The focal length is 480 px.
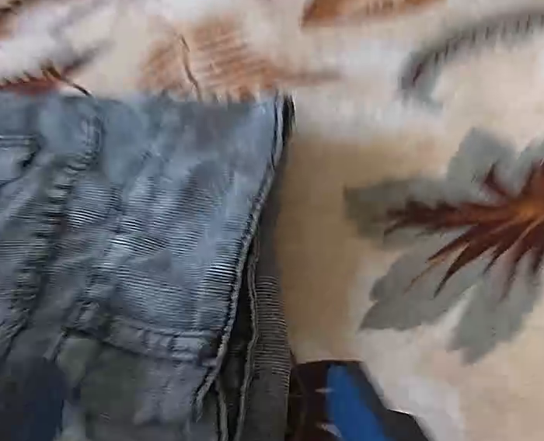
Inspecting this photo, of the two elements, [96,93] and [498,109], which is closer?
[498,109]

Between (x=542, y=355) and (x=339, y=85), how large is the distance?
221 mm

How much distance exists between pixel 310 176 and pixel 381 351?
113mm

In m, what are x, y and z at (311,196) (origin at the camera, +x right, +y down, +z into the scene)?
(0.022, -0.014, 0.268)

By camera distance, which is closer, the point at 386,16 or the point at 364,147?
the point at 364,147

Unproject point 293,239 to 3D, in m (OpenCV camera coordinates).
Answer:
(0.011, 0.010, 0.250)

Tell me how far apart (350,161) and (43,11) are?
0.474 metres

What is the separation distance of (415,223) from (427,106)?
3.90 inches

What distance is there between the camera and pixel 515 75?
315 millimetres

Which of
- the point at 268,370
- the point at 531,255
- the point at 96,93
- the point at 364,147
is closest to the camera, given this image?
the point at 268,370

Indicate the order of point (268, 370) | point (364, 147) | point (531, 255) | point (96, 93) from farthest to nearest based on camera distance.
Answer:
point (96, 93)
point (364, 147)
point (531, 255)
point (268, 370)

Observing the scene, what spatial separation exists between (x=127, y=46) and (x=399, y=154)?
0.893ft

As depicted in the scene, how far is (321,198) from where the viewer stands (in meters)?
0.266

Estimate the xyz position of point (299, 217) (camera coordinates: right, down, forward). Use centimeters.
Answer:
(1.5, -0.2, 25.9)

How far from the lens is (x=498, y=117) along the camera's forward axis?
0.951ft

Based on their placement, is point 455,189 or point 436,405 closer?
point 436,405

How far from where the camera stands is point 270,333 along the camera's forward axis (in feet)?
0.645

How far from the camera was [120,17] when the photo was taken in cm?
45.6

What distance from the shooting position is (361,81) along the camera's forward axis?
0.328 m

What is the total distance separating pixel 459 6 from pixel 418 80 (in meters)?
0.136

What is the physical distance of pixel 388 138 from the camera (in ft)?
0.948

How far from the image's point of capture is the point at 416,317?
0.704ft

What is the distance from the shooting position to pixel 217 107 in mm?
241
